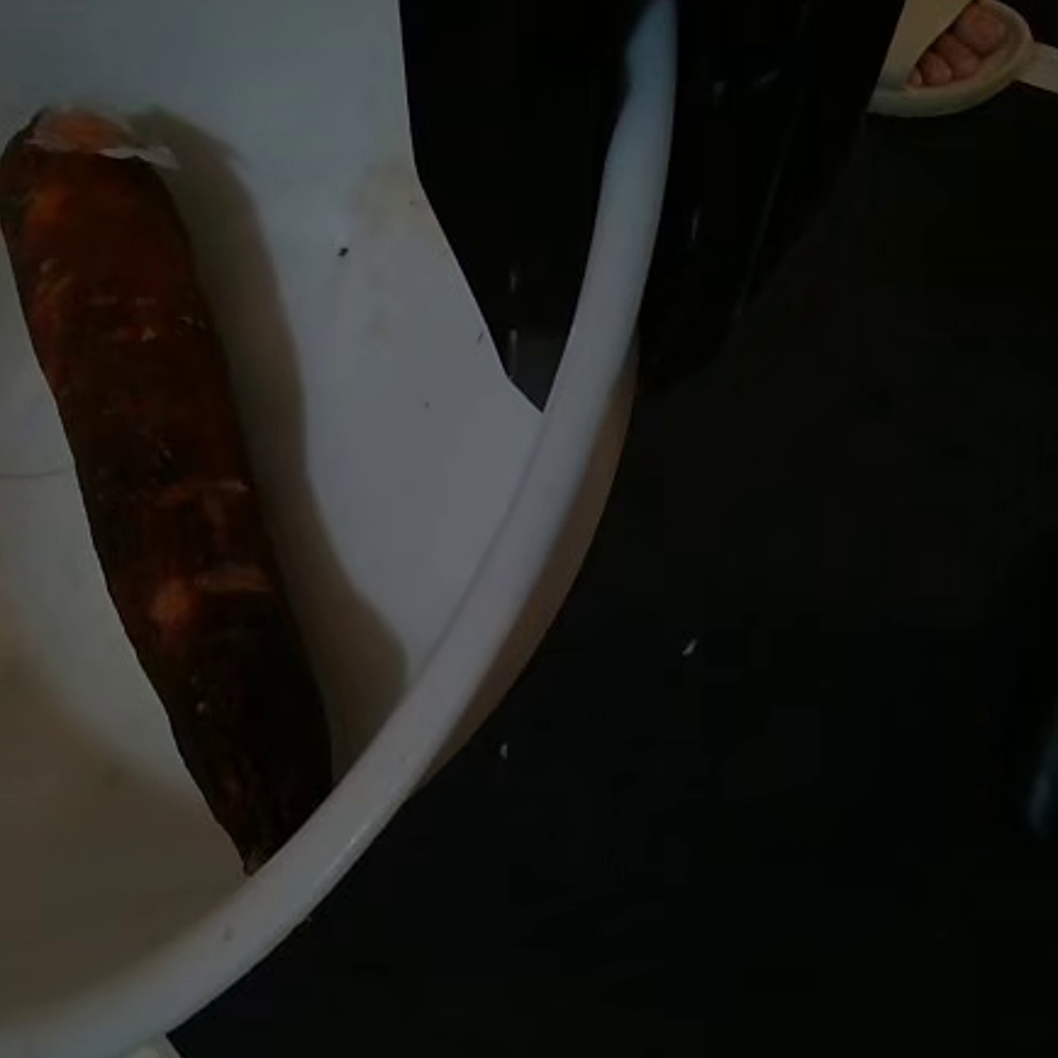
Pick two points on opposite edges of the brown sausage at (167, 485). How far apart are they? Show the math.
True size ≈ 2.3 cm
Edge pixels: (85, 510), (249, 461)
Size in pixels = √((249 − 85)² + (510 − 461)²) = 171 px
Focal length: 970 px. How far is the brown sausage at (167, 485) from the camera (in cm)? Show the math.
Depth = focal length × true size / size in pixels = 970 × 2.3 / 171 = 13.0 cm
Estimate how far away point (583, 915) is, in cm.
45.2
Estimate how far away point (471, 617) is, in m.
0.071
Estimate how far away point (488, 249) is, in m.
0.074
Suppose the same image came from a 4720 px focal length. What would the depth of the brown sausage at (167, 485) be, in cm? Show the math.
Depth = focal length × true size / size in pixels = 4720 × 2.3 / 171 = 63.5 cm
